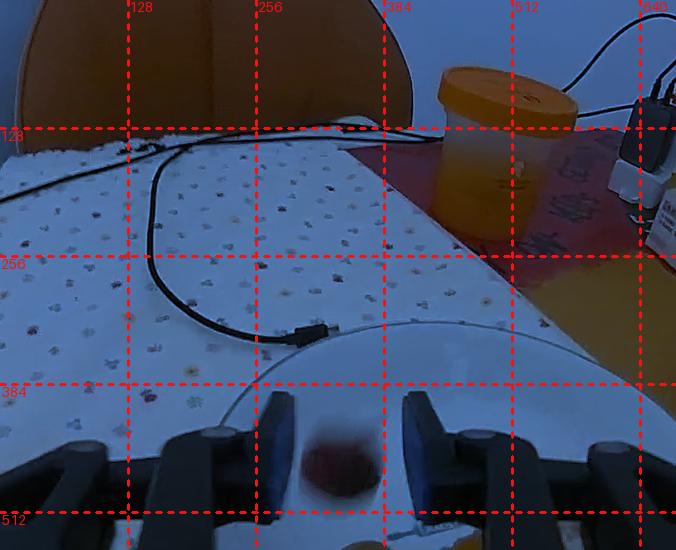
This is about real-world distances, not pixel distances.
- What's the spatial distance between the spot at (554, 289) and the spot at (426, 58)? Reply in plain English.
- About 83.0 centimetres apart.
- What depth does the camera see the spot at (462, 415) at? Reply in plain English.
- Somewhere near 27.1 centimetres.
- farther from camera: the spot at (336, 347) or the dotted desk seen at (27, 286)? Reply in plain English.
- That's the dotted desk seen at (27, 286).
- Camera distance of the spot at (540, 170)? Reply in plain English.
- Roughly 42.6 centimetres from the viewpoint.
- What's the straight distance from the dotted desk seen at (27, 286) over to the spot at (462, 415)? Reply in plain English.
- About 24.6 centimetres.
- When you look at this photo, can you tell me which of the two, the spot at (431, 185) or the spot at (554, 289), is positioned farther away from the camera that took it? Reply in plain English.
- It would be the spot at (431, 185).
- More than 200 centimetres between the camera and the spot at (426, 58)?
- No
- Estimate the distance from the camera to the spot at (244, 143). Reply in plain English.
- About 52.8 centimetres from the camera.
